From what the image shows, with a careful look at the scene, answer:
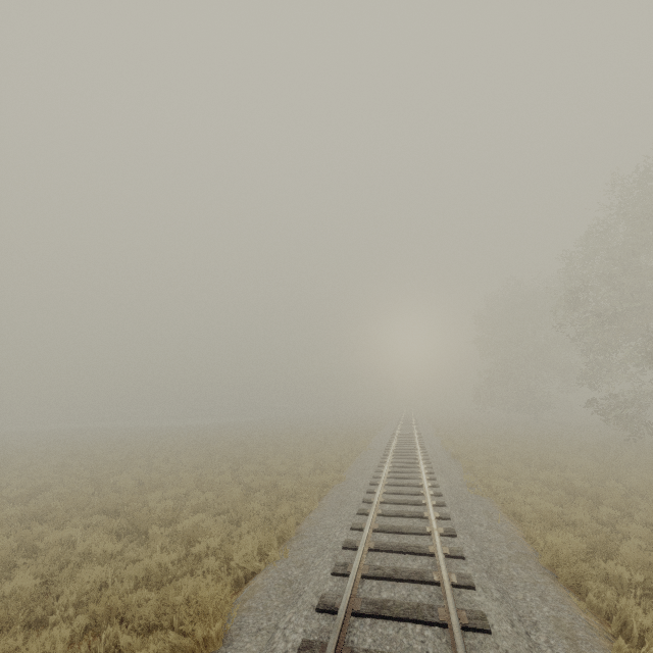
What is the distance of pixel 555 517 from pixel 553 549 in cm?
319

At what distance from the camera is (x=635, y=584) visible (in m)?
6.04

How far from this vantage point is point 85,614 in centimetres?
538

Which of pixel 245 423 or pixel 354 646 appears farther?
pixel 245 423

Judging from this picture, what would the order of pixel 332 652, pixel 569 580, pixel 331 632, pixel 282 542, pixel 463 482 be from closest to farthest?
1. pixel 332 652
2. pixel 331 632
3. pixel 569 580
4. pixel 282 542
5. pixel 463 482

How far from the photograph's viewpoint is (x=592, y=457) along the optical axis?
18.3m

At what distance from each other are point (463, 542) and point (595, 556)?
3.19 m

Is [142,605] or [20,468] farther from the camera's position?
[20,468]

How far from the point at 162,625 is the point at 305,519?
185 inches

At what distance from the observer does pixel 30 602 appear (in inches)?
245

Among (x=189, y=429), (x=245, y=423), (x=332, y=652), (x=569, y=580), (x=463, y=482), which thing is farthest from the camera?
(x=245, y=423)

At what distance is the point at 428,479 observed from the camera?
12766mm

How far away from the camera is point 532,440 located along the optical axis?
25141mm

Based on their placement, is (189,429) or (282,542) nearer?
(282,542)

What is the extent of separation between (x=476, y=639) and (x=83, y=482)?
16765 mm

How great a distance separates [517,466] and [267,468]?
12295 millimetres

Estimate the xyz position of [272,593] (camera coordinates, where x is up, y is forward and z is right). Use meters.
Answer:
(-4.75, 5.81, -0.95)

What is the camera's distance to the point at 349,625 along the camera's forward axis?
470 cm

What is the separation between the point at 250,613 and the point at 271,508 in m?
5.98

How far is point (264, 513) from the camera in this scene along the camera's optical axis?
10.5 meters

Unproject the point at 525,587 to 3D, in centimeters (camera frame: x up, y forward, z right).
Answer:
(-464, 582, 355)

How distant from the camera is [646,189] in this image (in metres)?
19.2

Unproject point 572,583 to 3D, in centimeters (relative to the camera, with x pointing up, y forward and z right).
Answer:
(-493, 627, 473)
